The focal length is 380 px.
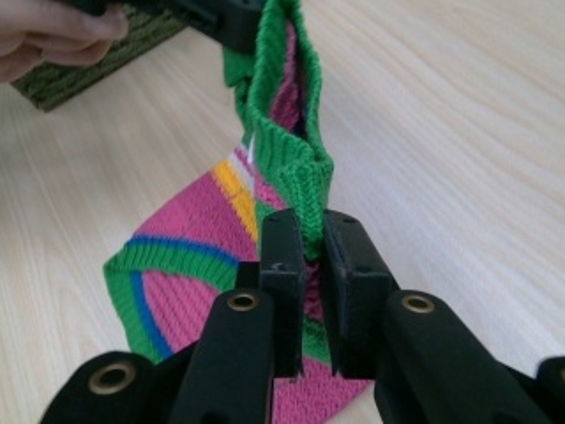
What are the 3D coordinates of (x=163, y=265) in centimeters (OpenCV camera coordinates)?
(-7.5, 3.4, 23.8)

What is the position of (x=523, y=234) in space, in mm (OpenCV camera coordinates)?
(132, 12, 214)

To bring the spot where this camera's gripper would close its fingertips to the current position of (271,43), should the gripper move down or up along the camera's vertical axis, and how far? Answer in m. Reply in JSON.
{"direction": "up", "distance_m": 0.067}

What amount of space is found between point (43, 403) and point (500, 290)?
0.27 meters

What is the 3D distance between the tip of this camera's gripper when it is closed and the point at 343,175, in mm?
144

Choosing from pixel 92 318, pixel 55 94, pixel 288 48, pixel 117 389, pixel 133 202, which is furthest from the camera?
pixel 55 94

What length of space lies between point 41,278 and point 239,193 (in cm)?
15.2

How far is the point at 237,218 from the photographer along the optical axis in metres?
0.24

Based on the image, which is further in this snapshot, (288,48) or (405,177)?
(405,177)

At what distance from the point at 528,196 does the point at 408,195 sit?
65mm

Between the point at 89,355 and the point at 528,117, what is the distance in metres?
0.31

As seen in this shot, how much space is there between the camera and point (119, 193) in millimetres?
277

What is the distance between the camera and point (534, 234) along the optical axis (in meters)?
0.21

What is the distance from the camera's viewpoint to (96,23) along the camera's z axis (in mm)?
147

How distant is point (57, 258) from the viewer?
0.26 meters

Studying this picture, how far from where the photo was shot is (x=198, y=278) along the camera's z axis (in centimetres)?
23.2

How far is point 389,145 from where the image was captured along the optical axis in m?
0.25

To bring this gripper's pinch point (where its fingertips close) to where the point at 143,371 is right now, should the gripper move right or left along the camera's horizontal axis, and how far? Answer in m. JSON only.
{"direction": "left", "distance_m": 0.025}

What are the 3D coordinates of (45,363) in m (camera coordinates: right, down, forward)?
(-0.149, 0.095, 0.233)

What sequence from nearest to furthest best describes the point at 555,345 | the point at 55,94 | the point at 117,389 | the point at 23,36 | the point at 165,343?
the point at 117,389 → the point at 23,36 → the point at 555,345 → the point at 165,343 → the point at 55,94

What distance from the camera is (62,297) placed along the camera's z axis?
0.25 metres

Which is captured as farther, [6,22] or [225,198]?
[225,198]

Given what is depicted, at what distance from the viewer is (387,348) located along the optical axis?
2.75 inches

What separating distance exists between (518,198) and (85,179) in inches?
11.57

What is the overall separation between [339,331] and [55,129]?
33.0 centimetres

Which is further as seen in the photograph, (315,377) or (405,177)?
(405,177)

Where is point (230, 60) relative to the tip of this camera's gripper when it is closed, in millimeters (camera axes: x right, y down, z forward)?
(-28, -75, 56)
